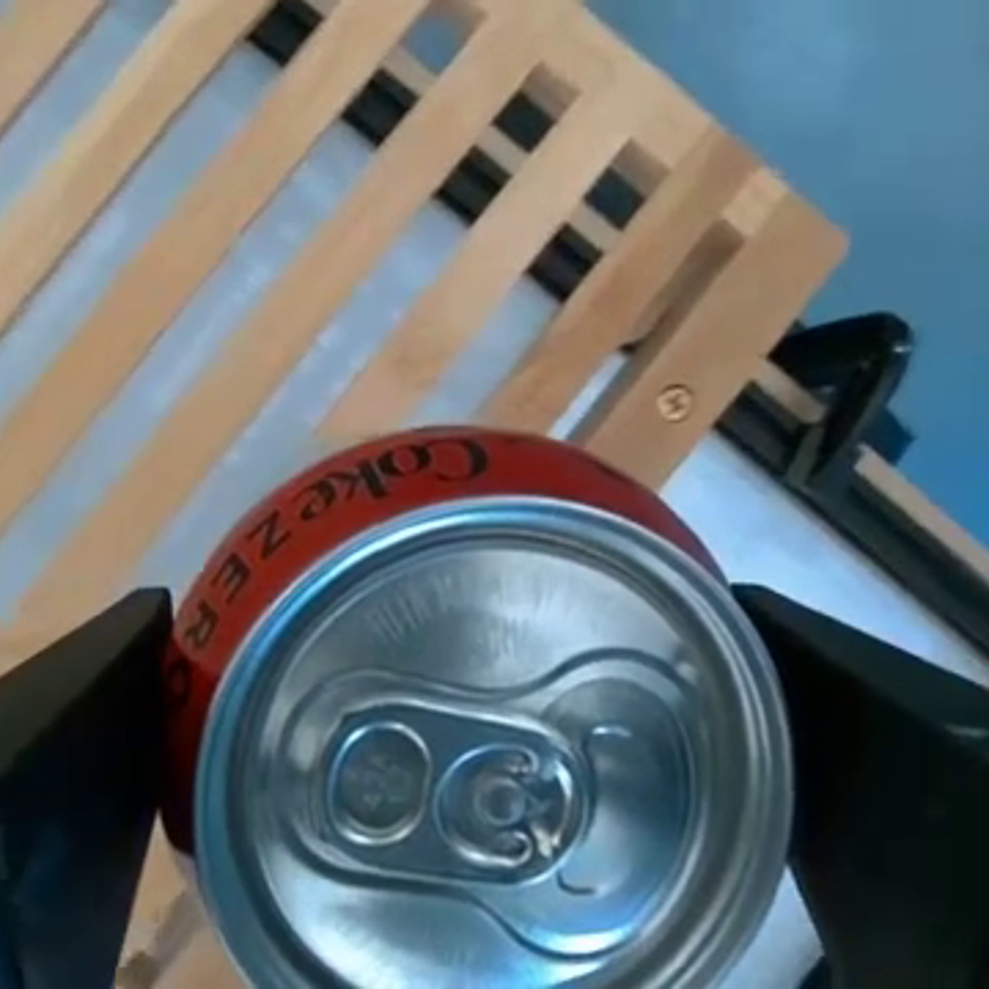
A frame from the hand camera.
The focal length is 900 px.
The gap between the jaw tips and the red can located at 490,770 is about 0.03 m.
